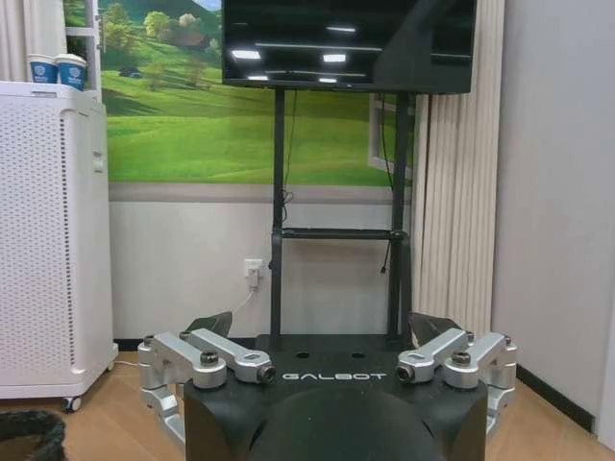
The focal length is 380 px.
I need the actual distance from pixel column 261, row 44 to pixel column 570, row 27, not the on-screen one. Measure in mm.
1086

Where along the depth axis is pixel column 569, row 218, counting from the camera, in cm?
130.0

